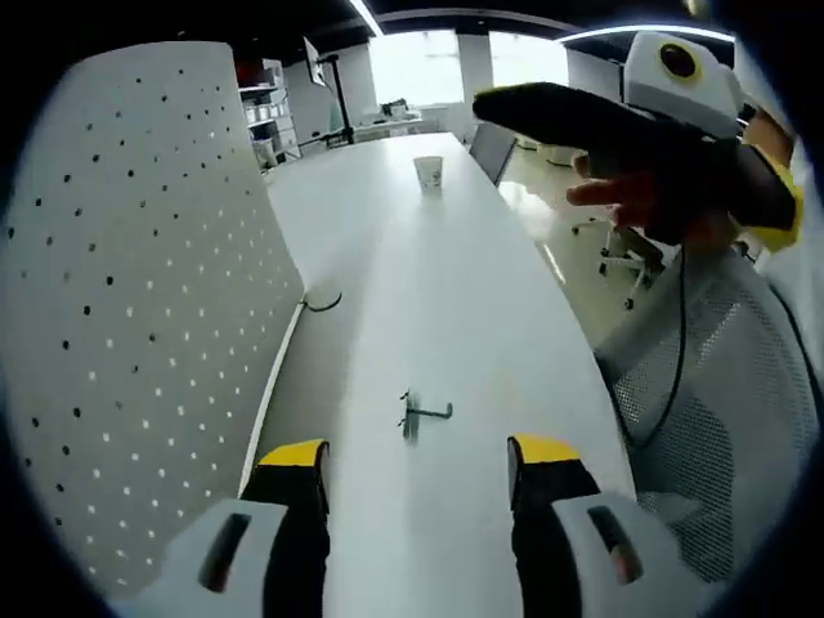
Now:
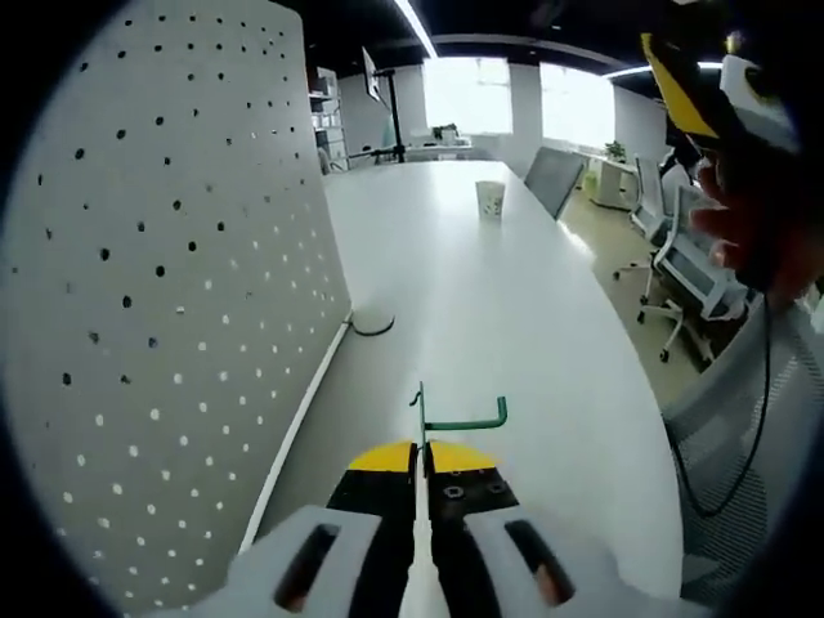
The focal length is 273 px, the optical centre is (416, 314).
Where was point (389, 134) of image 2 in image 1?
[337, 117]
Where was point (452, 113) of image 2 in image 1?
[401, 88]
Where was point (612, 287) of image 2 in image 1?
[569, 243]
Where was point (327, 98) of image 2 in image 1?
[274, 88]
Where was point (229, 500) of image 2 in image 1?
[221, 462]
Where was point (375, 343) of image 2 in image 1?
[327, 316]
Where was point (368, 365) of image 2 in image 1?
[322, 335]
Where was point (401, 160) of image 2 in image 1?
[350, 141]
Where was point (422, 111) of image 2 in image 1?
[371, 89]
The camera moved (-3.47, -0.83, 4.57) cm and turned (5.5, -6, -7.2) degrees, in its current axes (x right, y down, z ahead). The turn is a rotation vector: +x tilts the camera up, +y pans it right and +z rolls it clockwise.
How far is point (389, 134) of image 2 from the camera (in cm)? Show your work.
In image 1: (337, 117)
Lens distortion: too large to triangulate
Estimated depth ≈ 165.2 cm
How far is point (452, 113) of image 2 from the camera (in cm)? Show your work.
In image 1: (401, 88)
Lens distortion: too large to triangulate
Estimated depth ≈ 405.4 cm
